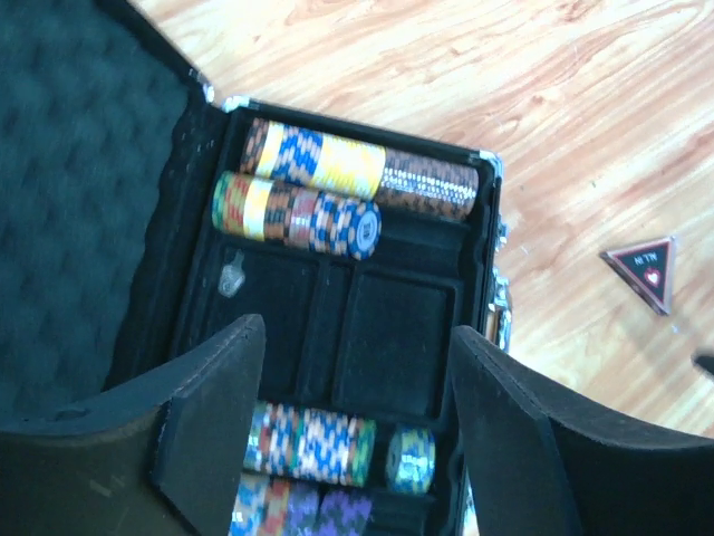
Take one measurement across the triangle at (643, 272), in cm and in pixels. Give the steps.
True size ≈ 5.1 cm
Edge pixels: (637, 244), (651, 306)
Apparent size = sqrt((651 - 637)^2 + (306 - 244)^2) = 64 px
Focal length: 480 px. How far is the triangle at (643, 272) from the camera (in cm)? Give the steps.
Distance from the camera = focal length * true size / apparent size = 480 * 5.1 / 64 = 38.2 cm
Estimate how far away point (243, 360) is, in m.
0.126
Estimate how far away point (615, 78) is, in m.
0.436
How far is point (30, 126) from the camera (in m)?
0.231
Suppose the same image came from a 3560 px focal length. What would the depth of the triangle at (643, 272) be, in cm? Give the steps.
Distance from the camera = focal length * true size / apparent size = 3560 * 5.1 / 64 = 283.7 cm
